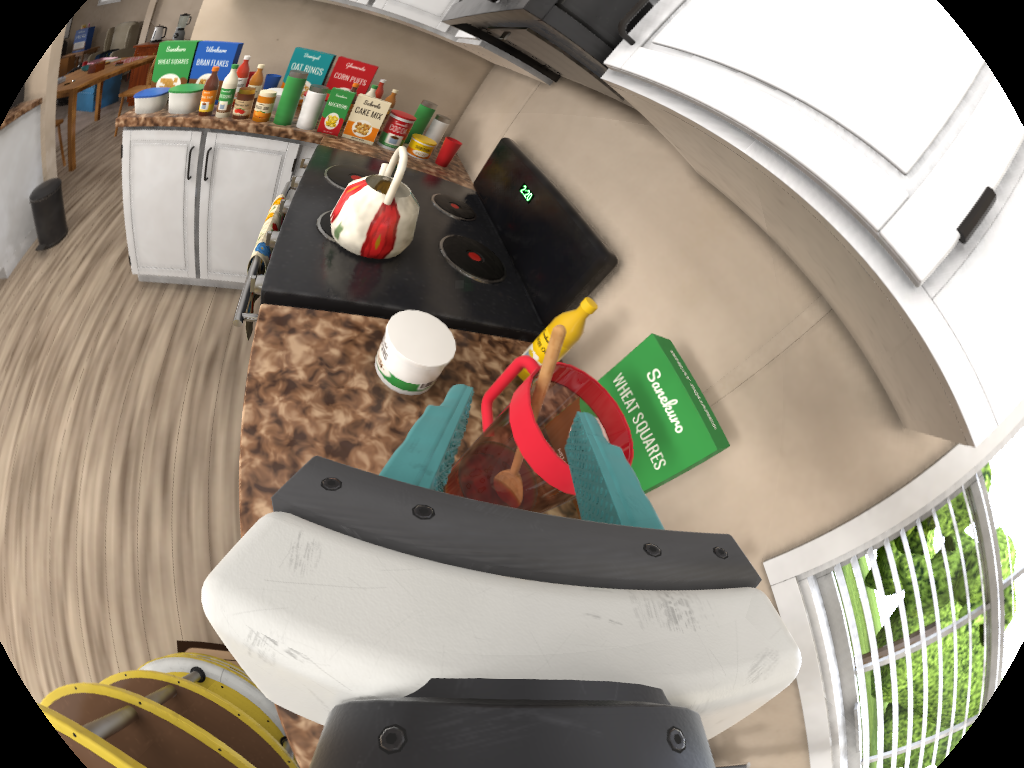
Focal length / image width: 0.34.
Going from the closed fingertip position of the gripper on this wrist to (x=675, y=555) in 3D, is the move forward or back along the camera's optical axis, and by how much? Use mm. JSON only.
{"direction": "back", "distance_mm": 119}

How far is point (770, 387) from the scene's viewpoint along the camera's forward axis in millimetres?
429

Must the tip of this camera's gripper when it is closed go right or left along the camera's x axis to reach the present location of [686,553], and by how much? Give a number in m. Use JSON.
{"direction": "right", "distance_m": 0.036}

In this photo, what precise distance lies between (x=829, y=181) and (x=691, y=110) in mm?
176

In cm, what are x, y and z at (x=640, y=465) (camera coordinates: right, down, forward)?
(18.5, 11.8, 46.6)

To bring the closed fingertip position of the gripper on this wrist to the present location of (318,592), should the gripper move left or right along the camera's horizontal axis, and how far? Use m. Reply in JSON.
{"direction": "left", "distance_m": 0.033}

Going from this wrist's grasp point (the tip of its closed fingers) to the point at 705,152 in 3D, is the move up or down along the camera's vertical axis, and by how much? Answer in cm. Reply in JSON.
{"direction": "up", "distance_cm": 31.5}

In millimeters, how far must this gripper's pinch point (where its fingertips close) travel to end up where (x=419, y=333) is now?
348

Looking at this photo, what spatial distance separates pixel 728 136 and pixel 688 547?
34.4cm

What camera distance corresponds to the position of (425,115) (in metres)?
1.11

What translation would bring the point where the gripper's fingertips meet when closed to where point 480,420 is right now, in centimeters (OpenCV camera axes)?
(-5.6, 4.1, 37.8)

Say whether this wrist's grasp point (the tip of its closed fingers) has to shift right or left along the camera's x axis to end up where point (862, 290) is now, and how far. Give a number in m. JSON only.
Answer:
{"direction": "right", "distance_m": 0.298}

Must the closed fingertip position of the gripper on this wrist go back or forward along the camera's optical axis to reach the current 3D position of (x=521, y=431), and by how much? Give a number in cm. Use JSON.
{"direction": "forward", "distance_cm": 12.5}

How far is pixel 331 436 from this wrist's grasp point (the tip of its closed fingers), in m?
0.33

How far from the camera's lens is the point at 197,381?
1000 millimetres

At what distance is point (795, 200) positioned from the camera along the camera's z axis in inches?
7.54

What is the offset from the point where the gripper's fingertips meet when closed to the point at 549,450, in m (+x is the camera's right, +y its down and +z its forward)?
(0.027, 0.038, 0.105)

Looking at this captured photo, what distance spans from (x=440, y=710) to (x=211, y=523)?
1346mm

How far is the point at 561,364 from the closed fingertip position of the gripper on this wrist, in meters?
0.20

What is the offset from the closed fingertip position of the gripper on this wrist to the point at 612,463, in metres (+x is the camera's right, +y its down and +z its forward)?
(0.034, 0.012, -0.057)
